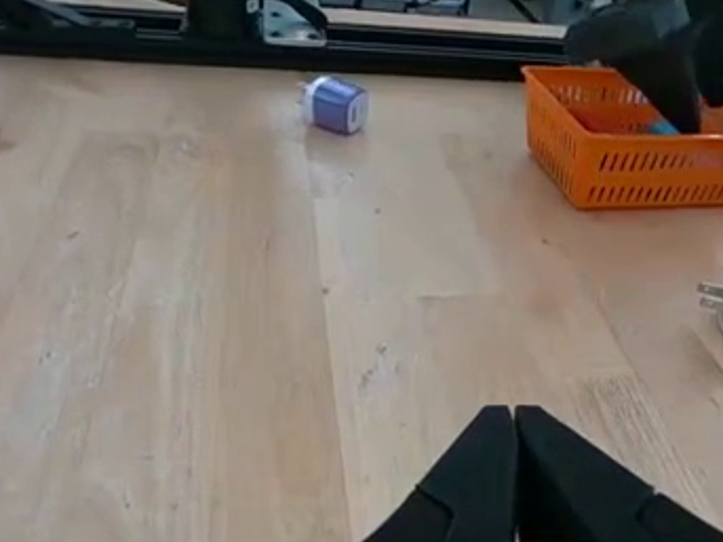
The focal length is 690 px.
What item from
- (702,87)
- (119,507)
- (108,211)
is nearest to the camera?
(119,507)

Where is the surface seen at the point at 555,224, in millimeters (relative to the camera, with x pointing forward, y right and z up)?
(414, 121, 29)

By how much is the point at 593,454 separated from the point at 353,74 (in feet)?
1.815

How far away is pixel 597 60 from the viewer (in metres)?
0.380

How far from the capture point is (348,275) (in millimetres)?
359

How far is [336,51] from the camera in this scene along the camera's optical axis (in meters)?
0.589

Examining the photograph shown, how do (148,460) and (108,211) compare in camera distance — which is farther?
(108,211)

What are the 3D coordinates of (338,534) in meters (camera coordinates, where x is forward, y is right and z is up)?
(0.233, -0.007, -0.091)

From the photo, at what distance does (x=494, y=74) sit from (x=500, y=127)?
4.05 inches

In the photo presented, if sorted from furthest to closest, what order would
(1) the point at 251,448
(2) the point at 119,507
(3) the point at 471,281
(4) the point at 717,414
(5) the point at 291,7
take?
(5) the point at 291,7 → (3) the point at 471,281 → (4) the point at 717,414 → (1) the point at 251,448 → (2) the point at 119,507

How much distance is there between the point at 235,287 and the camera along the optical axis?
34.5cm

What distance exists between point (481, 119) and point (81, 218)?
0.302 meters

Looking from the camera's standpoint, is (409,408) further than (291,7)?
No

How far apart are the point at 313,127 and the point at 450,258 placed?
179mm

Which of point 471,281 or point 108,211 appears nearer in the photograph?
point 471,281

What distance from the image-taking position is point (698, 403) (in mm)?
291

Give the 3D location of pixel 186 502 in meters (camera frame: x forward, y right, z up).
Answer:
(0.242, -0.060, -0.081)

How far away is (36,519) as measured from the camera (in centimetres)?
23.5

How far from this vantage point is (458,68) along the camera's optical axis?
605 mm

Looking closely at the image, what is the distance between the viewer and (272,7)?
0.607 meters

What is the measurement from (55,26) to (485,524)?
58.7 cm

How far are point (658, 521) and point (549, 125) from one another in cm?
41.5

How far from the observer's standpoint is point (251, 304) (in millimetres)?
335
